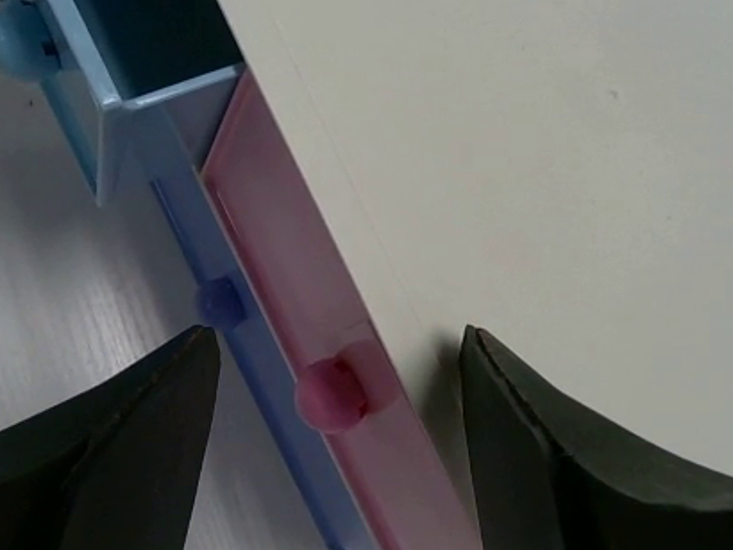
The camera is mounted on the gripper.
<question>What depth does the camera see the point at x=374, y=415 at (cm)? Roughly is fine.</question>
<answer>18cm</answer>
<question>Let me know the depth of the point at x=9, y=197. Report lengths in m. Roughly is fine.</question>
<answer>0.27m</answer>
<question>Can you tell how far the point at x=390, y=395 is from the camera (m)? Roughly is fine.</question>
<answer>0.16m</answer>
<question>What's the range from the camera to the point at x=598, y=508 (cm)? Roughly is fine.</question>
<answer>7cm</answer>
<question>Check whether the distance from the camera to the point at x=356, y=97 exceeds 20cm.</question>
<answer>No</answer>
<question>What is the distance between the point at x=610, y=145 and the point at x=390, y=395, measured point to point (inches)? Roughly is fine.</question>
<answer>3in</answer>
